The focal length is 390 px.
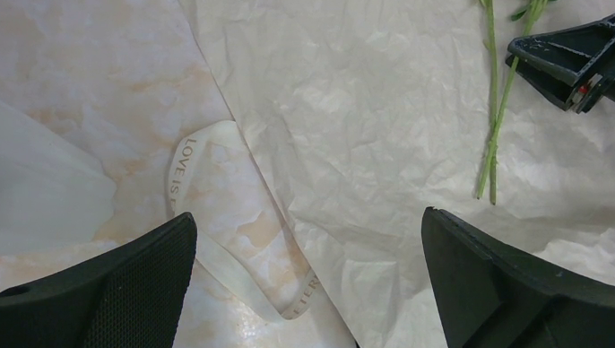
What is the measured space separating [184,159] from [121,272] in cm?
26.7

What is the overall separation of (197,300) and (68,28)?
26.5 centimetres

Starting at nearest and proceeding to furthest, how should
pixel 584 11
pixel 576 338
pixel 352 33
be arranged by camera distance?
pixel 576 338 < pixel 352 33 < pixel 584 11

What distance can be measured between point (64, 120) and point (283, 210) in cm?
20.3

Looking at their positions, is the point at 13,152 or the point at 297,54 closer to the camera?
the point at 13,152

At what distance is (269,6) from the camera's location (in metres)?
0.386

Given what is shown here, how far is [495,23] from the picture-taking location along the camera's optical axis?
1.466ft

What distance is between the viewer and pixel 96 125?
1.100ft

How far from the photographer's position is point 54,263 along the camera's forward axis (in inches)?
12.31

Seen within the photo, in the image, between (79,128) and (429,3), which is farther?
(429,3)

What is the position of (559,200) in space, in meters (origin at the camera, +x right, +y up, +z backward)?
(0.283, -0.030, -0.426)

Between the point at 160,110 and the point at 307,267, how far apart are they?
19.6cm

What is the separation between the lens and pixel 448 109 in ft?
1.365

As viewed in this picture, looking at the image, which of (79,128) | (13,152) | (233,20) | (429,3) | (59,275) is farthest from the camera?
(429,3)

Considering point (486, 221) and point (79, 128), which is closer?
point (79, 128)

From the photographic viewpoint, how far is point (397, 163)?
1.291 feet

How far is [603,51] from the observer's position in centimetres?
35.1

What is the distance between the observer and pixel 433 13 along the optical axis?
430mm

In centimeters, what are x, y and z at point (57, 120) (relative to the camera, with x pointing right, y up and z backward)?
(-21.2, 4.5, -32.9)

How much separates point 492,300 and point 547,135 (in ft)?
1.381

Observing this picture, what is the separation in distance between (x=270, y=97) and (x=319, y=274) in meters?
0.170

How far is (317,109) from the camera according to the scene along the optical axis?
0.382 meters

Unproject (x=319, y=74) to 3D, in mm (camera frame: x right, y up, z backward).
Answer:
(12, 99, -388)
